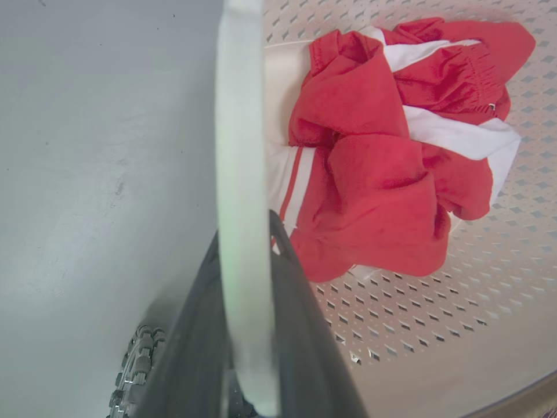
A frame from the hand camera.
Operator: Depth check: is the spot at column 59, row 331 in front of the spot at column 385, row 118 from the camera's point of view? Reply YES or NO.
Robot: NO
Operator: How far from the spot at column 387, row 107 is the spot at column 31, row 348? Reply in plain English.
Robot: The spot at column 387, row 107 lies at a distance from the spot at column 31, row 348 of about 60.9 centimetres.
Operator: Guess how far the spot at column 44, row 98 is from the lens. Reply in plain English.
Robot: The distance between the lens and the spot at column 44, row 98 is 36.3 centimetres.
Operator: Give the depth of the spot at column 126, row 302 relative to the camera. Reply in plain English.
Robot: The spot at column 126, row 302 has a depth from the camera of 46.6 centimetres.
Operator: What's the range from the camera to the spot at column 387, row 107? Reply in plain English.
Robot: From the viewpoint of this photo, the spot at column 387, row 107 is 19.6 centimetres away.
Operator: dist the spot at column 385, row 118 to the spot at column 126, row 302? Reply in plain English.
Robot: Taking depth into account, the spot at column 385, row 118 and the spot at column 126, row 302 are 48.0 centimetres apart.
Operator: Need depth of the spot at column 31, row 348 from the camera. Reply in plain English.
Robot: The spot at column 31, row 348 is at a depth of 42.8 centimetres.
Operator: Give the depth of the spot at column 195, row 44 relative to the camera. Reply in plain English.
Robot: From where the picture was taken, the spot at column 195, row 44 is about 40.6 centimetres away.
